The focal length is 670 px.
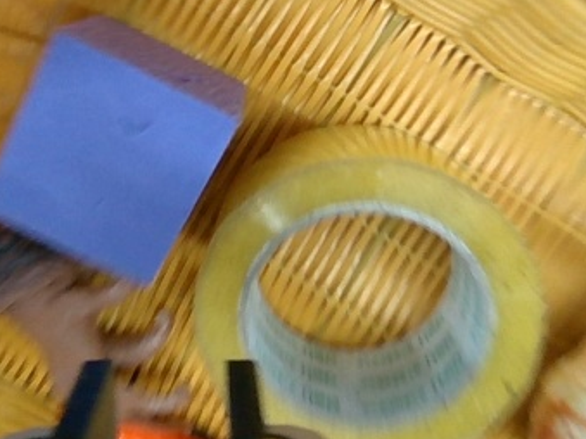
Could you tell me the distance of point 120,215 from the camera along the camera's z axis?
198 millimetres

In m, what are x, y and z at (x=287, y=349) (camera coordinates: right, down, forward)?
(-0.003, 0.050, 0.265)

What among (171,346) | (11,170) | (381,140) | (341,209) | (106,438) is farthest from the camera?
(171,346)

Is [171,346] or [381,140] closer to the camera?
[381,140]

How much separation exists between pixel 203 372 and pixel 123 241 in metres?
0.101

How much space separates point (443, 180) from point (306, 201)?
0.136 feet

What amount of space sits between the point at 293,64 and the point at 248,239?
0.069 m

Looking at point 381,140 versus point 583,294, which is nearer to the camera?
point 381,140

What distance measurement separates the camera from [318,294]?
27.4cm

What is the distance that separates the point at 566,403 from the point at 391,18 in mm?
148

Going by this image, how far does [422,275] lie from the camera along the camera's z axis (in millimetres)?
271

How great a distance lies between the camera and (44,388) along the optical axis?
28.7cm

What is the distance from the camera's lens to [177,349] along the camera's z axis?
28.0 cm

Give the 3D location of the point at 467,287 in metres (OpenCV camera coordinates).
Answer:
(0.059, 0.023, 0.242)

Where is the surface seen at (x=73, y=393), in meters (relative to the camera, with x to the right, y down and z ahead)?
(-0.047, 0.037, 0.144)

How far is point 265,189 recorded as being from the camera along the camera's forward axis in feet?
0.691

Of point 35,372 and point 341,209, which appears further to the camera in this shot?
point 35,372

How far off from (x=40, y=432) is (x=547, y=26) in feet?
0.564

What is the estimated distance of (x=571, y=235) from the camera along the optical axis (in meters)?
0.263

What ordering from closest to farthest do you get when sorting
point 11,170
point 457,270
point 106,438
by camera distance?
point 106,438 < point 11,170 < point 457,270

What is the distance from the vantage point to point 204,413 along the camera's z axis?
0.289 meters

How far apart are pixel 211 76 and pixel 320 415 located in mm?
123

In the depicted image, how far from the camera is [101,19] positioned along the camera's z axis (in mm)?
220
